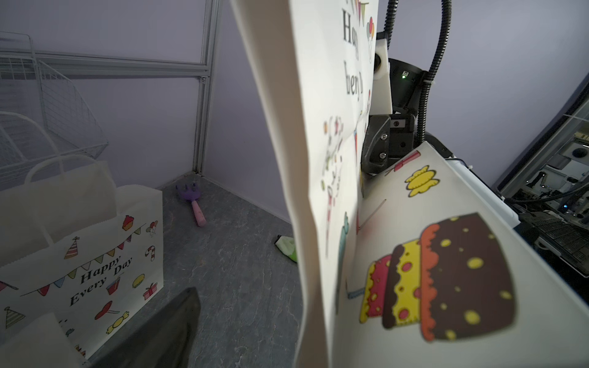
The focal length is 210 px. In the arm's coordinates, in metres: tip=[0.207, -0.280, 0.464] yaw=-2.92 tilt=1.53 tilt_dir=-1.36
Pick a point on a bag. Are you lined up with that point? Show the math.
Bag: at (90, 279)
Where the gripper would land, going straight down: (297, 298)
Error right in the picture ≈ -0.244 m
Error up in the picture ≈ 0.145 m
Picture right, in the arm's axes = (cos(yaw), sin(yaw)) = (cos(-2.92), sin(-2.92)) = (-0.976, -0.220)
Picture up, in the arm's axes = (-sin(yaw), cos(yaw)) = (0.220, -0.976)
Move = error right × picture right + error up × picture up = -0.244 × (-0.976, -0.220) + 0.145 × (0.220, -0.976) = (0.270, -0.088) m
Goal = tip + move = (0.207, -0.280) + (0.270, -0.088) = (0.477, -0.368) m
Distance to move = √(0.270² + (-0.088)²) = 0.284 m
Lined up (within 0.02 m)? 0.284 ≥ 0.02, so no
